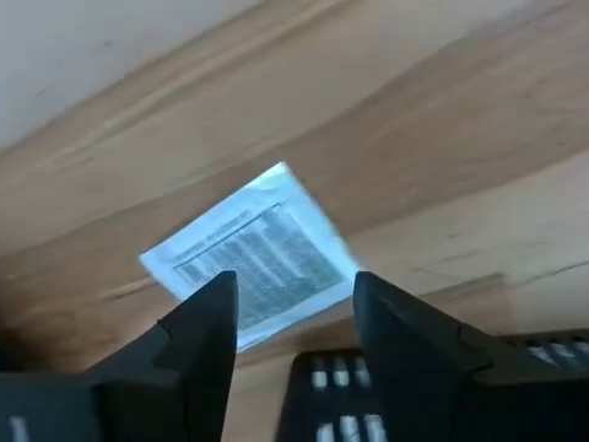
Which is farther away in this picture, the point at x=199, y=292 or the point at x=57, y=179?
The point at x=57, y=179
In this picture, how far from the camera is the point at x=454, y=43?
9.6 cm
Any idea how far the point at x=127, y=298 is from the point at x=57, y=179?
4.8 cm
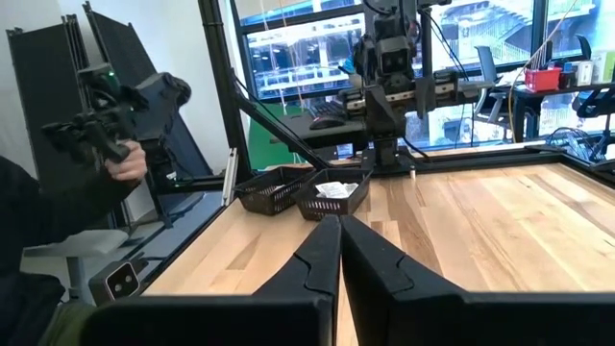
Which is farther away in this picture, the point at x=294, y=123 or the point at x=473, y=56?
The point at x=473, y=56
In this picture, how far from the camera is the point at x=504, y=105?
263.3 cm
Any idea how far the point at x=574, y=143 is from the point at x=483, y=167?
250.4 cm
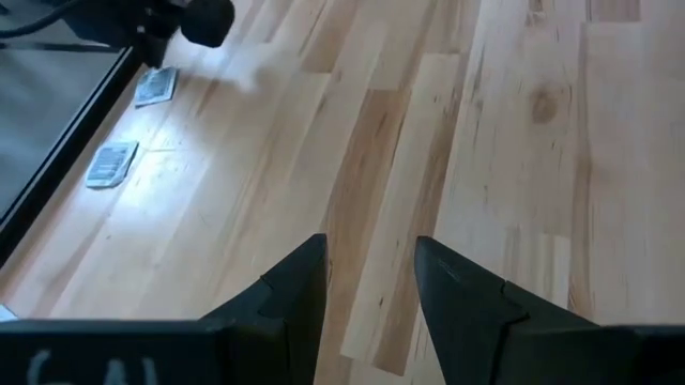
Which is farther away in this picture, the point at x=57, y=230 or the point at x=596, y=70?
The point at x=57, y=230
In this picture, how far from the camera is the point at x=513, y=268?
23.0 cm
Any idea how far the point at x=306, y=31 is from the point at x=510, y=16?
21.5 cm
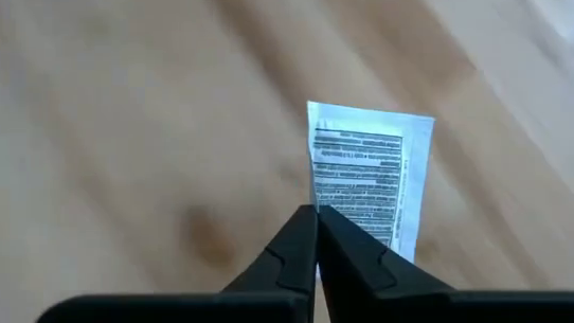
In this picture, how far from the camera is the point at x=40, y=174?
15.7 cm
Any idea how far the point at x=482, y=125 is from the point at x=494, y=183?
2.8 cm
